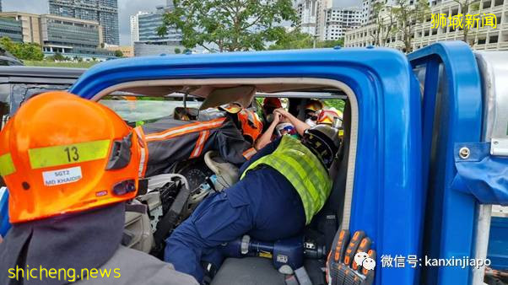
- Which one is closer up, the navy blue trousers or the firefighter in dark uniform at pixel (x=199, y=139)?
- The closer one is the navy blue trousers.
